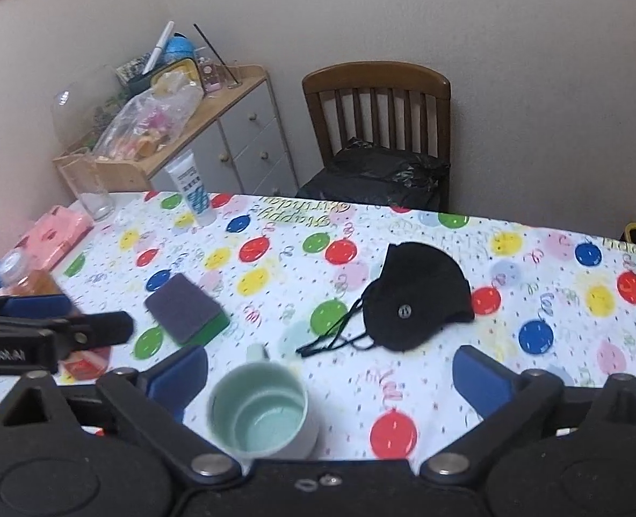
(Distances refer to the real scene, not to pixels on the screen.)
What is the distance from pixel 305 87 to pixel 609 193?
3.292ft

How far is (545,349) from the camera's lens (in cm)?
34.6

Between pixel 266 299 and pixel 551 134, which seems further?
pixel 551 134

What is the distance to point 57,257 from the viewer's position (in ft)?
2.152

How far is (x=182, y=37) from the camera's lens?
1086 millimetres

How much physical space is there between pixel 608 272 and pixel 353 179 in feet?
2.541

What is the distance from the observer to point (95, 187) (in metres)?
0.731

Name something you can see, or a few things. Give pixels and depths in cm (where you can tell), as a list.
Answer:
- wooden chair (378, 131): 115.6 cm
- black face mask (413, 301): 40.5 cm
- white tube (193, 193): 59.1 cm
- glass (91, 191)
- mug (260, 419): 34.9 cm

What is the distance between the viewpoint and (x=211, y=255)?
569 millimetres

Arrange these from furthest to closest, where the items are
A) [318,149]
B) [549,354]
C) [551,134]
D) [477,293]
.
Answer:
[318,149], [551,134], [477,293], [549,354]

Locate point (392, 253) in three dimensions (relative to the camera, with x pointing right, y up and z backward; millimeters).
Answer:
(84, 5, -444)

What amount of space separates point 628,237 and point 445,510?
132.3 cm

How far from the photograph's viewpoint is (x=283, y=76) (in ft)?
3.786

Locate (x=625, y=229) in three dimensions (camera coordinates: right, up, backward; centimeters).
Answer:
(97.6, 9.2, -99.8)

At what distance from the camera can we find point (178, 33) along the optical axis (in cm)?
112.2

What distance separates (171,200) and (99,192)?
18.0 cm

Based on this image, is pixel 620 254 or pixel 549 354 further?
pixel 620 254

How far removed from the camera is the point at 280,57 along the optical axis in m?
1.113
